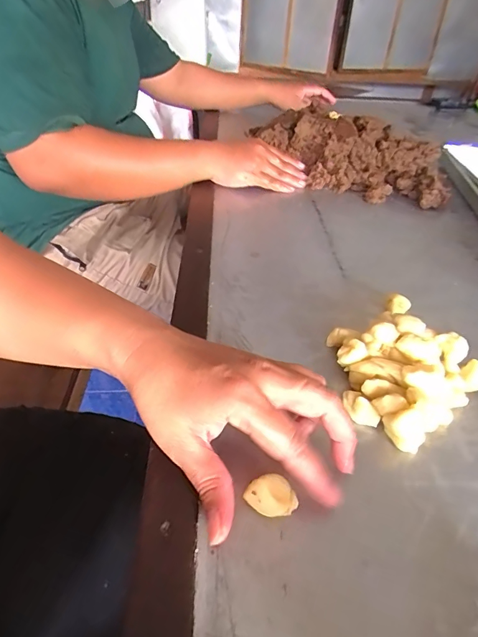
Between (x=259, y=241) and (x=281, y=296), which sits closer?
(x=281, y=296)

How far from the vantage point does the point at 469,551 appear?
247 mm

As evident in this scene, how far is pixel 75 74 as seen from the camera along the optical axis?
54.5 cm

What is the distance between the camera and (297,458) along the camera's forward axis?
0.800 feet

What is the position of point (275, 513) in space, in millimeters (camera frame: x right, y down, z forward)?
(22, 120, 249)

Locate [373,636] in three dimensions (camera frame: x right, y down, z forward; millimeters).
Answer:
(71, 167, 213)

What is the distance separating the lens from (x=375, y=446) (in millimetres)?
300

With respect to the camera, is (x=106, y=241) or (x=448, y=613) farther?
(x=106, y=241)

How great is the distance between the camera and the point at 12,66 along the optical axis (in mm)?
494

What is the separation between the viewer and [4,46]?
1.613ft

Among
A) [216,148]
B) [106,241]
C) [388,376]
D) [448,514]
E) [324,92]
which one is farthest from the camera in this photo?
[324,92]

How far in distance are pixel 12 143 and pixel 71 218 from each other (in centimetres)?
18.2

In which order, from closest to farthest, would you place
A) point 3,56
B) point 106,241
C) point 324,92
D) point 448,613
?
point 448,613, point 3,56, point 106,241, point 324,92

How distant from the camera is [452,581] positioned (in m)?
0.233

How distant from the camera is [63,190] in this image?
568mm

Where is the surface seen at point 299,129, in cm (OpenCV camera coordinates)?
(10.6, -33.2, 71.1)

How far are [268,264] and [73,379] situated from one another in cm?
39.5

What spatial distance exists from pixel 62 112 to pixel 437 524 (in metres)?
0.599

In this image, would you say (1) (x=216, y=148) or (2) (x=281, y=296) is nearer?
(2) (x=281, y=296)

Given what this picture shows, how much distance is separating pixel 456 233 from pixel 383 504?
455 millimetres

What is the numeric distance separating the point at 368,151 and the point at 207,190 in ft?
0.917

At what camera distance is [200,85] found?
96.3 centimetres

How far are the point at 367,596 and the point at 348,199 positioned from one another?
0.547m
